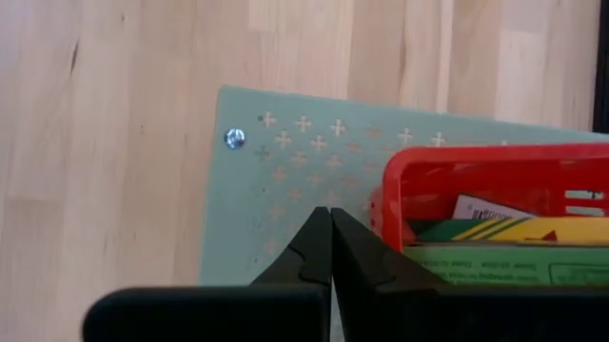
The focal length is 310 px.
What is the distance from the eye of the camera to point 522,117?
28.8cm

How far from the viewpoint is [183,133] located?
0.27 meters

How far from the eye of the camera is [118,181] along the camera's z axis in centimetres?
26.2

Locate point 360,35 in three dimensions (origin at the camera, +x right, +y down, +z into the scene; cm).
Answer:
(5.1, -12.1, 27.8)

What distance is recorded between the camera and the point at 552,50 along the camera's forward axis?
0.29 m

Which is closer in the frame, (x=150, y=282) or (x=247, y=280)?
(x=247, y=280)

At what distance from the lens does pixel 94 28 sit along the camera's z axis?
26.1cm

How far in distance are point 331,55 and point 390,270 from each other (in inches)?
9.66

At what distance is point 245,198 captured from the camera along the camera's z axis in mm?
136

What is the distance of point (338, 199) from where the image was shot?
13.9 cm

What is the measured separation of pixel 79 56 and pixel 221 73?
0.392 feet

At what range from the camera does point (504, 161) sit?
0.11m

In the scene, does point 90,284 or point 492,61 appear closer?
point 90,284

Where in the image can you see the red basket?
(457, 176)

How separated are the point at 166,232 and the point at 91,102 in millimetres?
128

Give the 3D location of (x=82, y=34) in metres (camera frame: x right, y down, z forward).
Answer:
(-0.188, -0.115, 0.261)

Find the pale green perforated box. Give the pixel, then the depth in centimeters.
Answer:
(284, 180), 13.8 centimeters

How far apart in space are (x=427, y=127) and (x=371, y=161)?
31 mm

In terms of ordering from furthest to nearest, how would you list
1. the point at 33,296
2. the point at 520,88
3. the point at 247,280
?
1. the point at 520,88
2. the point at 33,296
3. the point at 247,280
